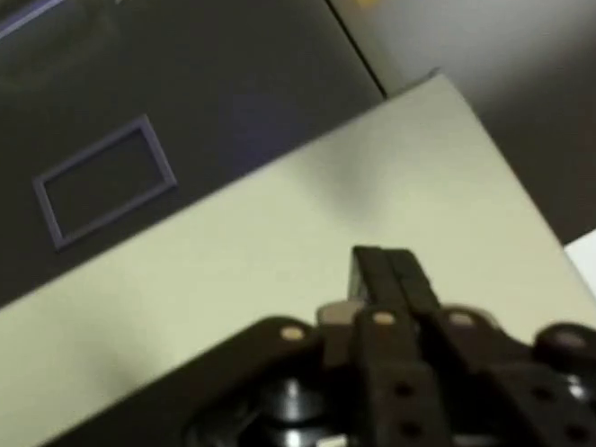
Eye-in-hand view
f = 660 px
Relative to the camera, the surface at (27, 265) sits at a depth of 40.1 cm.
Comparing the surface at (98, 16) with the surface at (518, 211), the object at greater depth is the surface at (98, 16).
The surface at (4, 178) lies at roughly 42.1 cm from the camera.
